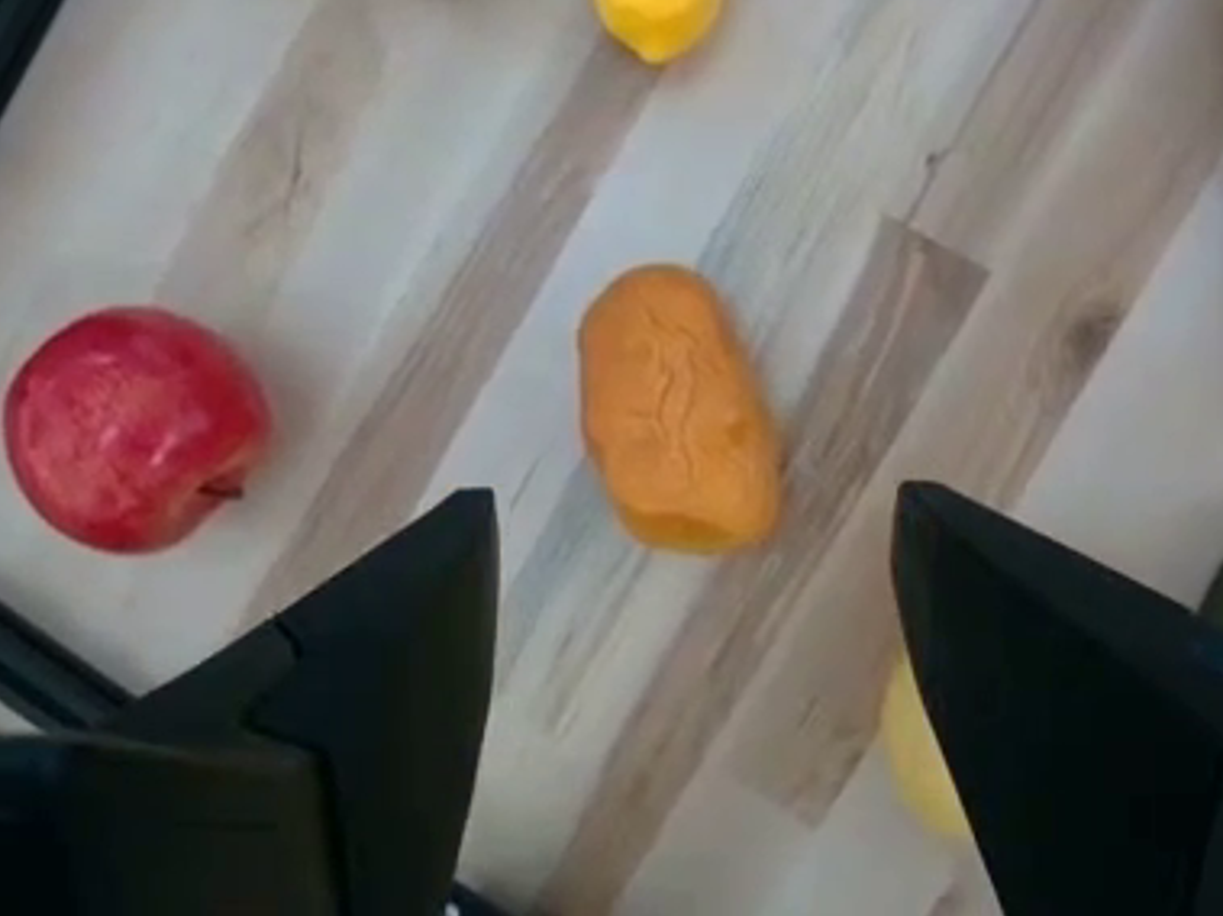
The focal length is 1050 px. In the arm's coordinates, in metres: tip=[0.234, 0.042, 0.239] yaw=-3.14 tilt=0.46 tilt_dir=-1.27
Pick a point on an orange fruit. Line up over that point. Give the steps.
Orange fruit: pixel (676, 408)
Where the gripper would land: (734, 477)
Gap right in the picture: about -0.017 m
Gap up in the picture: about 0.020 m
Picture right, in the arm's axes = (cos(yaw), sin(yaw)) = (cos(-3.14), sin(-3.14)) = (-1.000, -0.002)
Picture up, in the arm's axes = (-sin(yaw), cos(yaw)) = (0.002, -1.000)
Move = gap right * picture right + gap up * picture up = -0.017 * (-1.000, -0.002) + 0.020 * (0.002, -1.000) = (0.017, -0.020) m
Target = tip + move = (0.234, 0.042) + (0.017, -0.020) = (0.251, 0.022) m
Length of the move = sqrt(0.017^2 + (-0.020)^2) = 0.026 m
Lined up before the move (within 0.02 m)? 0.026 >= 0.02, so no
